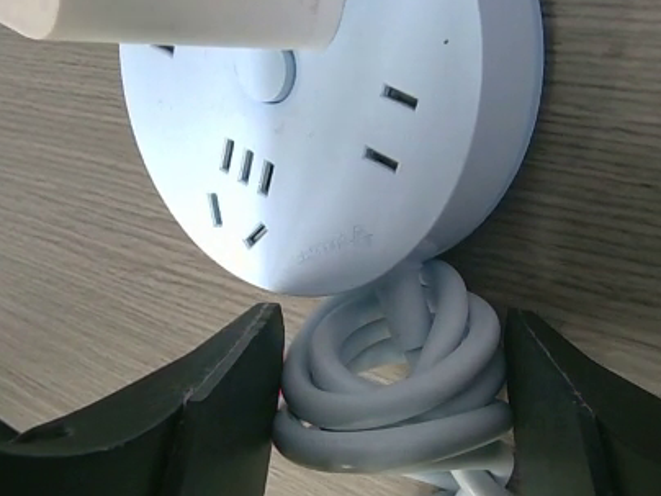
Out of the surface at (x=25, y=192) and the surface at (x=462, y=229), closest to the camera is the surface at (x=462, y=229).
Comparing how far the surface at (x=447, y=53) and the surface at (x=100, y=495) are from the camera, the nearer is the surface at (x=100, y=495).
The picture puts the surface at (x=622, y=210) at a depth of 12.8 centimetres.
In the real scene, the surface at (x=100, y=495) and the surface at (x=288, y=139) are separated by 8.8 centimetres, point to point.
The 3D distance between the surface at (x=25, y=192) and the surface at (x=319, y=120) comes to 19.0 centimetres.
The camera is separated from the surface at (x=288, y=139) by 13.7 centimetres.
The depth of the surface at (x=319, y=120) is 13.1 centimetres.
